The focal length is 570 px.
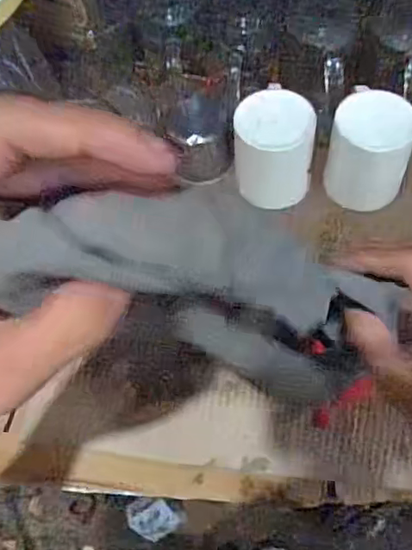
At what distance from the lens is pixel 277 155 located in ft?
1.82

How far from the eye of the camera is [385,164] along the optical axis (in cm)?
52.1

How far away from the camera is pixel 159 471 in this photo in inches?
19.28

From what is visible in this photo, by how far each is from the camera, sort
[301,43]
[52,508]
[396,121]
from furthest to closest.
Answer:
[301,43] > [396,121] > [52,508]

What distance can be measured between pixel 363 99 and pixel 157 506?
40.7 centimetres

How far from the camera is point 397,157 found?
1.704ft

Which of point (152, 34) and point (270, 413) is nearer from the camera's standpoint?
point (270, 413)

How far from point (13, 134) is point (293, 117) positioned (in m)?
0.41

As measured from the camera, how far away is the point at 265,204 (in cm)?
57.9

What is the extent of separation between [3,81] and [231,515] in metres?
0.44

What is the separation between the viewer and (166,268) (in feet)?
0.62

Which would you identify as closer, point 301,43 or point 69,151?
point 69,151

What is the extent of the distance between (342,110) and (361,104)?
18mm

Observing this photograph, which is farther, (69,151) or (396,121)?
(396,121)

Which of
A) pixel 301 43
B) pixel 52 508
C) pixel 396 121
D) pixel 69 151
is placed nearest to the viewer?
pixel 69 151

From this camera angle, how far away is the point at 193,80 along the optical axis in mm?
590

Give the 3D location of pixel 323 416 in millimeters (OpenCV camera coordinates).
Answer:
(97, 117, 465)

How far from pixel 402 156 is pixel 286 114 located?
4.46 inches

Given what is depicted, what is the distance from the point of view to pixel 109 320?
0.18 m

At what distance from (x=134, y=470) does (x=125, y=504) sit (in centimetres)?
2.9

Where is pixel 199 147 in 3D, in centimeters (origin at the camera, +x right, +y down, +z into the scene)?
(-0.6, -13.2, 60.1)

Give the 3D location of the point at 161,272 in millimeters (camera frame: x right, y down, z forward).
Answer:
(-14, -1, 188)

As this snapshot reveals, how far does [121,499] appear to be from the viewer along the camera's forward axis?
483 mm
